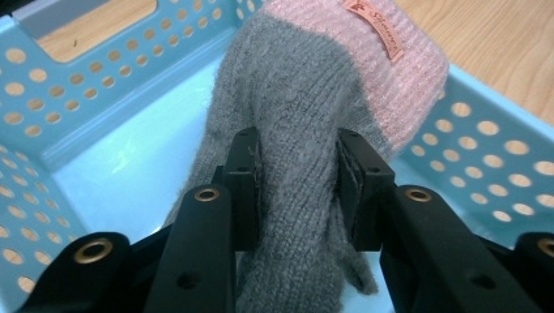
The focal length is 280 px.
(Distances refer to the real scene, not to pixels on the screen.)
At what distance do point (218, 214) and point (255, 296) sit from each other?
0.033 m

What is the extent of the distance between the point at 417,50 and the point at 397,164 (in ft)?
0.382

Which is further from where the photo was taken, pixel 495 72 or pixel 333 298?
pixel 495 72

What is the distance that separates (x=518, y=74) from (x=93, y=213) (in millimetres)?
355

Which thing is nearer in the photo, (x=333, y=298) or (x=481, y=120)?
(x=333, y=298)

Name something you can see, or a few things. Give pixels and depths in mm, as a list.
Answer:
- pink cuff [400,85]: 101 mm
- light-blue perforated basket [79,98]: 201 mm

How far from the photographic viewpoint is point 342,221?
0.089 metres

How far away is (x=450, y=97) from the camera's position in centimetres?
14.6

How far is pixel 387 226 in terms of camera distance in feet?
0.232

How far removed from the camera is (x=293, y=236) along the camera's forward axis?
83 mm

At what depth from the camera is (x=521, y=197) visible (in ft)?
0.504

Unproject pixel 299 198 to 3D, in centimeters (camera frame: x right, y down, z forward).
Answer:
(0.7, 1.3, 8.5)

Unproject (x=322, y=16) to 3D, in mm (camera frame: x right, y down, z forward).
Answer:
(17, -52, 104)

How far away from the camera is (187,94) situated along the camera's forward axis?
9.28 inches

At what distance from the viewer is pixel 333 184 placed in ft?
0.297

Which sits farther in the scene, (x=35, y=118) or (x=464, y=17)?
(x=464, y=17)

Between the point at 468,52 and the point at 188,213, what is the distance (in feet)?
0.951

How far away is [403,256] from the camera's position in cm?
6.3
